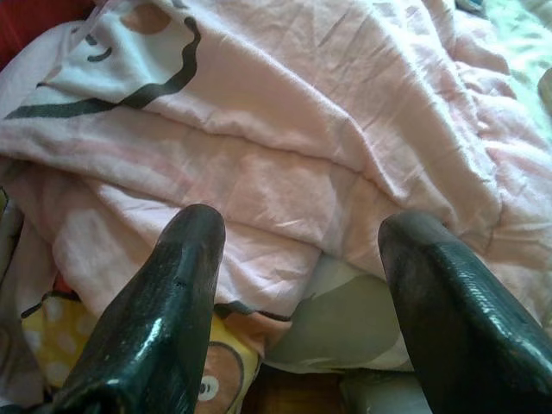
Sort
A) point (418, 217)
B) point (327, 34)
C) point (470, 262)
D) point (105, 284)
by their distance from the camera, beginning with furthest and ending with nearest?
1. point (327, 34)
2. point (105, 284)
3. point (418, 217)
4. point (470, 262)

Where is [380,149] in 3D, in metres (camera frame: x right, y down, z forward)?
(0.068, -0.036, 0.219)

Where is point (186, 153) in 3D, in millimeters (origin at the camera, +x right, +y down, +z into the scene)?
(-55, -33, 214)

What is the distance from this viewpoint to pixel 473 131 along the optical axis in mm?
233

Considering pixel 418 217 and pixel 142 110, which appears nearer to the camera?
pixel 418 217

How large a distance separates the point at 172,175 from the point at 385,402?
0.22 metres

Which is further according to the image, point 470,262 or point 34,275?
point 34,275

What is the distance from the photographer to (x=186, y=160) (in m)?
0.21

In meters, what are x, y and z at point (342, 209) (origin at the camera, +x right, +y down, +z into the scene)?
(0.043, 0.002, 0.220)

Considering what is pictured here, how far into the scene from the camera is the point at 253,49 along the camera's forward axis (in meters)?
0.22

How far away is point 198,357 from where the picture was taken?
7.4cm

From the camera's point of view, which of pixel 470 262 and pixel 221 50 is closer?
pixel 470 262

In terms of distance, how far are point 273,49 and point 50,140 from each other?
0.15 m

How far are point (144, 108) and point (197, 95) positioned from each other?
3.4 cm

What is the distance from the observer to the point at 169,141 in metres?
0.21

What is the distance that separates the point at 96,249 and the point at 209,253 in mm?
148

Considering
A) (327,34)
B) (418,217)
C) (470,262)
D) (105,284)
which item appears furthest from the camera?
(327,34)

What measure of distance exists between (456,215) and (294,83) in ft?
0.43

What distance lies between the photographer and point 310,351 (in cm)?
26.9

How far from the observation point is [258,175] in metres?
0.22

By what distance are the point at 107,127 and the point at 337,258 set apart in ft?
0.55

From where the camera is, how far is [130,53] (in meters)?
0.22

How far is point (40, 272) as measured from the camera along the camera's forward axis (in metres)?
0.22
